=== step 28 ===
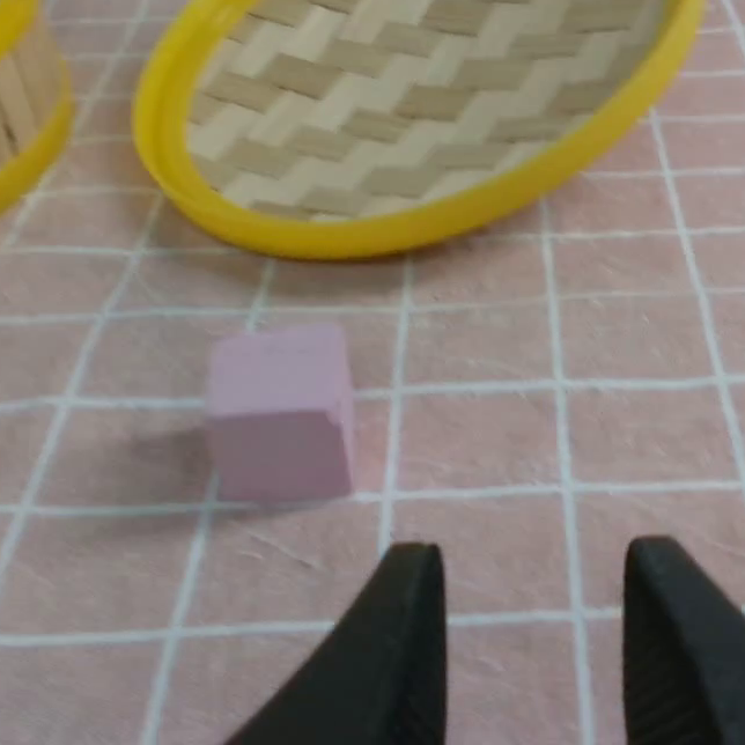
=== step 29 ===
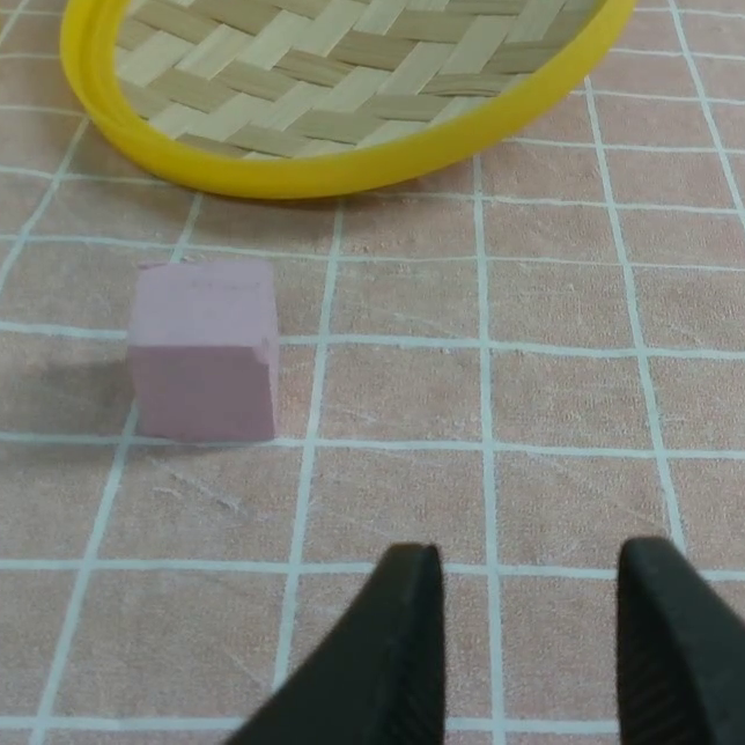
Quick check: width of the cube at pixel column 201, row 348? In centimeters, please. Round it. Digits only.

4

